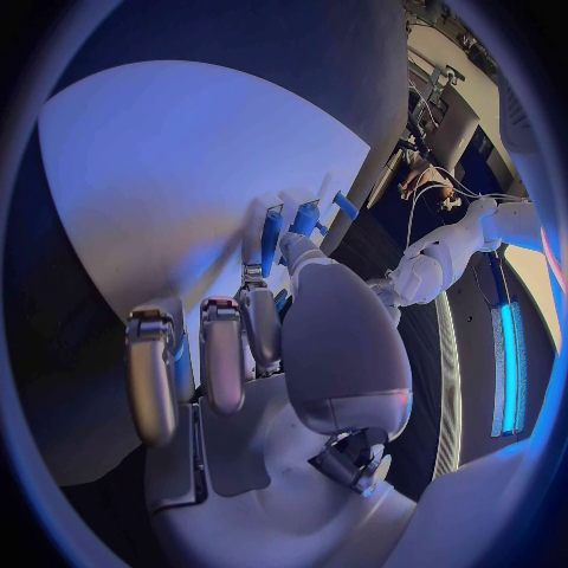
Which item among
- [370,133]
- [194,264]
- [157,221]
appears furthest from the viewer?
[370,133]

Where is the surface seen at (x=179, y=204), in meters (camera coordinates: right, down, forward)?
(-0.051, -0.032, 0.068)

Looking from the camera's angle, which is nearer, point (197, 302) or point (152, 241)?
point (152, 241)

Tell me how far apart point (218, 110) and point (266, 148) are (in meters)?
0.041

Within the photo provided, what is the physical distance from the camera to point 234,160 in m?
0.078

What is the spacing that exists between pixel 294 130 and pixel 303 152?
0.080 ft

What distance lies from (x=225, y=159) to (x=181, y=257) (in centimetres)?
5.4

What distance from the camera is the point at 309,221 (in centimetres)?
13.8

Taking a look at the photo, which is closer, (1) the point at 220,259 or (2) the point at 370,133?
(1) the point at 220,259

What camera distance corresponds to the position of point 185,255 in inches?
3.58

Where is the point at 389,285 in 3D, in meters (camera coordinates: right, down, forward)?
(0.242, 0.005, 0.301)

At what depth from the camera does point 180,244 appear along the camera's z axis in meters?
0.083

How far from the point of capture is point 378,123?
19.5 centimetres

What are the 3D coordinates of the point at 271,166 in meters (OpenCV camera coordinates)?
(-0.006, -0.067, 0.102)

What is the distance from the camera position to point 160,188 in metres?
0.056

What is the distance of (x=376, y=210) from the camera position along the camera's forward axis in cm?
197.7

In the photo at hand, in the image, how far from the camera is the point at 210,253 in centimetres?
10.9

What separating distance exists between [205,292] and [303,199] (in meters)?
0.110

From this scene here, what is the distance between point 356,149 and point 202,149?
231 millimetres

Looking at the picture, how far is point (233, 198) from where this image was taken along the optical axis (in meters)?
0.095

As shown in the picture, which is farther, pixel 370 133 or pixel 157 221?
pixel 370 133

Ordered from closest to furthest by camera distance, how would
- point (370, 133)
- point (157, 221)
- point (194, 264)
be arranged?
point (157, 221) < point (194, 264) < point (370, 133)

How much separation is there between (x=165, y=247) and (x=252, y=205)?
0.216ft
